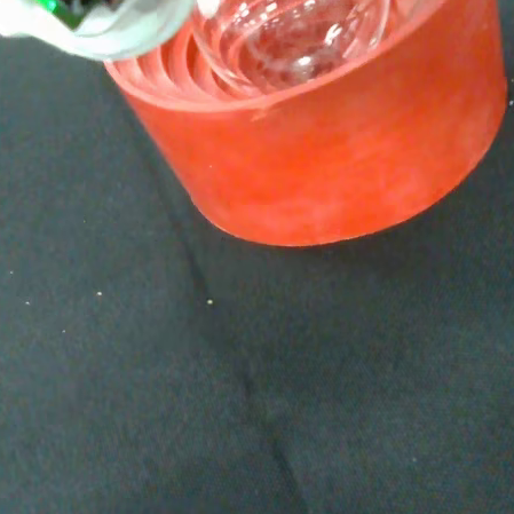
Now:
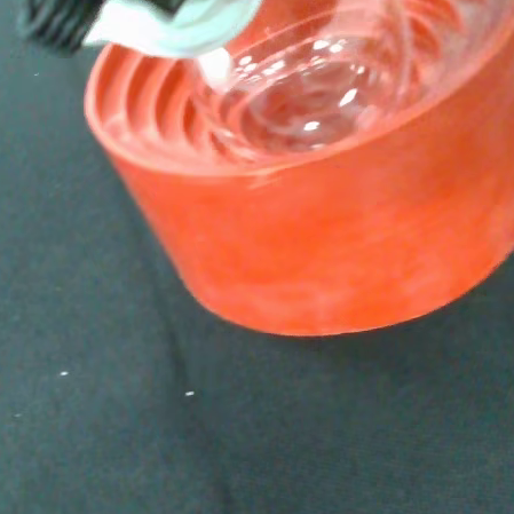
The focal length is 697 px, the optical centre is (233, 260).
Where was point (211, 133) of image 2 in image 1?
[213, 72]
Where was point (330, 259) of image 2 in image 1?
[322, 176]
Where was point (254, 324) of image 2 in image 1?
[261, 239]
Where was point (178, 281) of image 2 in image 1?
[190, 207]
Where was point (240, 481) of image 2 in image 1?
[258, 368]
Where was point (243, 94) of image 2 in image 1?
[240, 33]
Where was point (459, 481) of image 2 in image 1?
[438, 352]
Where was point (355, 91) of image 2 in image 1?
[342, 26]
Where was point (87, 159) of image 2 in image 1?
[96, 102]
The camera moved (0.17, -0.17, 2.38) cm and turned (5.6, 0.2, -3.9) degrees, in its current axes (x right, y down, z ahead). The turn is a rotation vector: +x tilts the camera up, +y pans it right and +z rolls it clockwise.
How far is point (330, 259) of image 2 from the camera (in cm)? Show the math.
Same point in image 1: (322, 176)
Lens distortion: small
With the camera's turn undone = (322, 176) rotated by (-5.6, -0.2, 3.9) degrees = (322, 251)
Parallax in x = 322 - 330 = -8 px, too small to triangulate
Estimated depth ≈ 13.5 cm
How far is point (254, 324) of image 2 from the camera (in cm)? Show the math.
Same point in image 1: (261, 239)
Lens distortion: small
With the camera's turn undone = (261, 239) rotated by (-5.6, -0.2, 3.9) degrees = (258, 309)
Parallax in y = 309 - 324 = -15 px
Pixels from centre = 309 - 260 = 49 px
Depth = (focal length * move down - pixels from centre * move ahead) / parallax = (697 * (-0.17) - 49 * 2.38) / (-15) = (-118.49 - 116.62) / (-15) = -235.11 / (-15) = 15.7 cm
